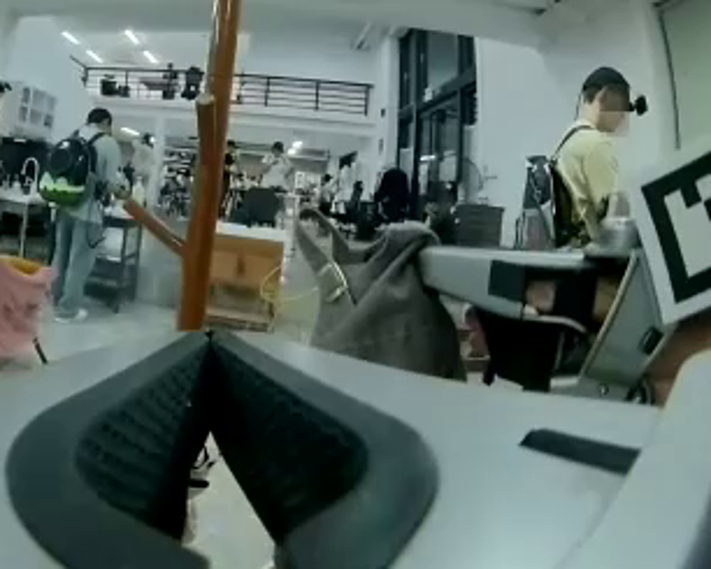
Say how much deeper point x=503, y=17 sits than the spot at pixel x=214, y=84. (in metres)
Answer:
Compared with the spot at pixel x=214, y=84, point x=503, y=17 is farther from the lens by 2.71 m.
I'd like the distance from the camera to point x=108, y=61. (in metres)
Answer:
Point x=108, y=61 sits 3.53 m from the camera.
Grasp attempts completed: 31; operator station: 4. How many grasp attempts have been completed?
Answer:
31 grasp attempts
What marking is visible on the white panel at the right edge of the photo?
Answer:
It bears a bold black, angular geometric marking resembling a fiducial marker.
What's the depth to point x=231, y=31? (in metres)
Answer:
Along the camera's viewing axis, point x=231, y=31 is 0.31 m out.
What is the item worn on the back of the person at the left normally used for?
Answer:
It is normally used for carrying personal belongings on the back.
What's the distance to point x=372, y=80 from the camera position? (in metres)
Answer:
The distance from the camera to point x=372, y=80 comes out to 5.31 m.
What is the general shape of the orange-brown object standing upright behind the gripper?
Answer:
It is long, narrow and roughly cylindrical, with a branch extending from its side.
